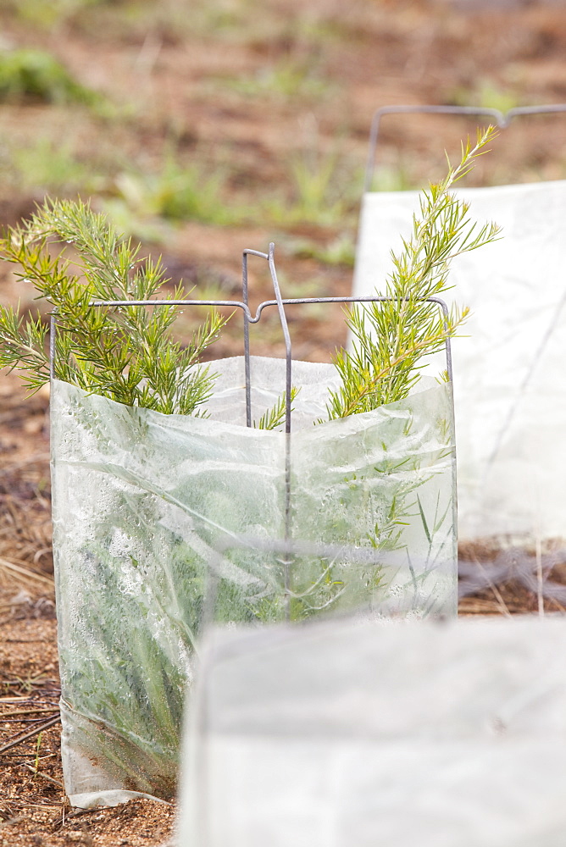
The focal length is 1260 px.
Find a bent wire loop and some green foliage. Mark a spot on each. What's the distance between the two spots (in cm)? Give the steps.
Bent wire loop: pixel (249, 320), depth ~ 88.3 cm
Green foliage: pixel (407, 307), depth ~ 86.9 cm
Difference across the image ~ 10.9 cm
Depth difference = 88.3 - 86.9 = 1.4 cm
Total distance = sqrt(difference across the image**2 + depth difference**2) = sqrt(10.9**2 + 1.4**2) = 11.0 cm
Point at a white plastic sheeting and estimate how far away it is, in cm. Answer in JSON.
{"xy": [196, 531], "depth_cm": 87.1}
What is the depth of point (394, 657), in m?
0.663
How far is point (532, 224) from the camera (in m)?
1.259
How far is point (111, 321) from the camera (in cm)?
87.9
